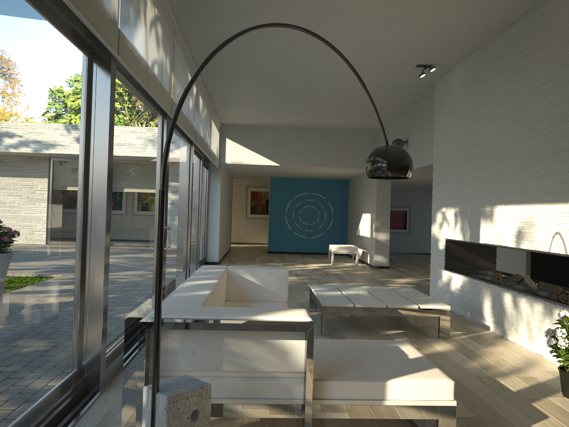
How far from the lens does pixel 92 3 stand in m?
2.61

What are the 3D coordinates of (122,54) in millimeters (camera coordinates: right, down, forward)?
(-1050, -987, 3194)

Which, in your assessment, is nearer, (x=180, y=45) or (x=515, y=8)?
(x=515, y=8)

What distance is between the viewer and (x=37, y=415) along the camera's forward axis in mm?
2428

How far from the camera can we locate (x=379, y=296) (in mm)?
5128

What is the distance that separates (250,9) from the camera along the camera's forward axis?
465cm

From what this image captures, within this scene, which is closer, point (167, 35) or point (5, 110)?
point (5, 110)

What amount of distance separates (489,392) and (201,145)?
17.9 ft

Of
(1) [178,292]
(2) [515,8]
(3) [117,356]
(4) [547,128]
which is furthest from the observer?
(2) [515,8]

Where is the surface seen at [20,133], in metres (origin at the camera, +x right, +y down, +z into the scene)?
(-1.18, -0.33, 2.20)

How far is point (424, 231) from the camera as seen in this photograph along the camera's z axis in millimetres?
15512

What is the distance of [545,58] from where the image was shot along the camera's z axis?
4.22 metres

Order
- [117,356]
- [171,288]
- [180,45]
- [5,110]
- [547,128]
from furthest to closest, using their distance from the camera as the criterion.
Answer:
[180,45], [547,128], [117,356], [171,288], [5,110]

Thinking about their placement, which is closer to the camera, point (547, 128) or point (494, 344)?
point (547, 128)

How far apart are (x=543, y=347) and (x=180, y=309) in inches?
128

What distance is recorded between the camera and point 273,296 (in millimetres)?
4258

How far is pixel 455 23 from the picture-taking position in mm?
4836

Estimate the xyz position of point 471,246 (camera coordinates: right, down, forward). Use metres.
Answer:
(2.43, 0.51, 6.39)

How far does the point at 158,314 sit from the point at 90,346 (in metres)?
1.53

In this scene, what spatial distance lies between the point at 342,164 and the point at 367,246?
2147mm

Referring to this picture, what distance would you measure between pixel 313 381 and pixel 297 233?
11.9 meters

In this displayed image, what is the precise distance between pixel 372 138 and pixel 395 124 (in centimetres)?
143

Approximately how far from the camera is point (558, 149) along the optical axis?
13.1 ft
